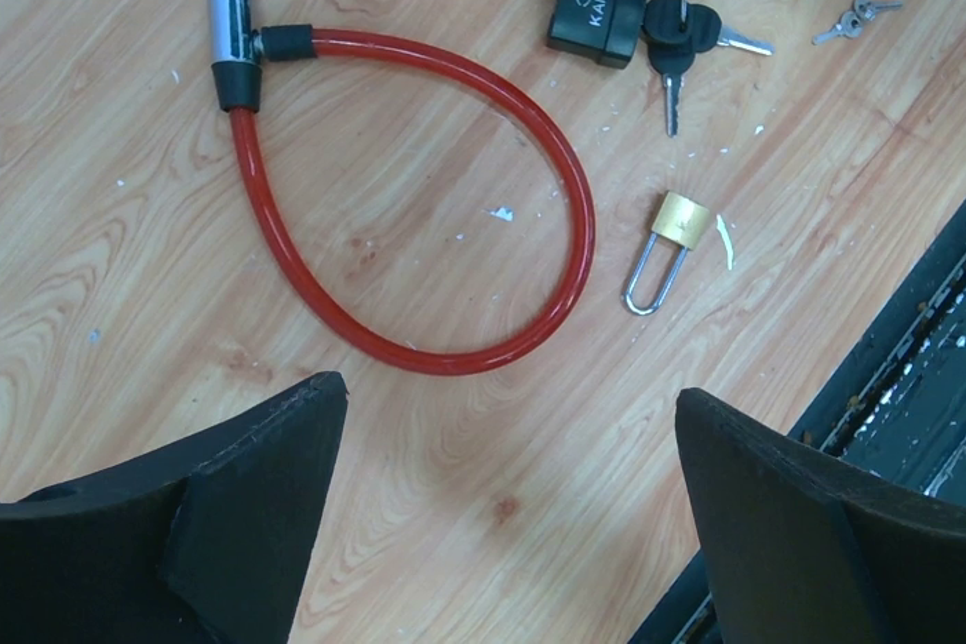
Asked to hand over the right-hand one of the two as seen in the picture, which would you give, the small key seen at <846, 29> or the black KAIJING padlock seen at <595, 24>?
the small key
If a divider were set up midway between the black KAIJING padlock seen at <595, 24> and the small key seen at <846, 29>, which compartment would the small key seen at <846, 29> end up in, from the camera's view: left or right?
right
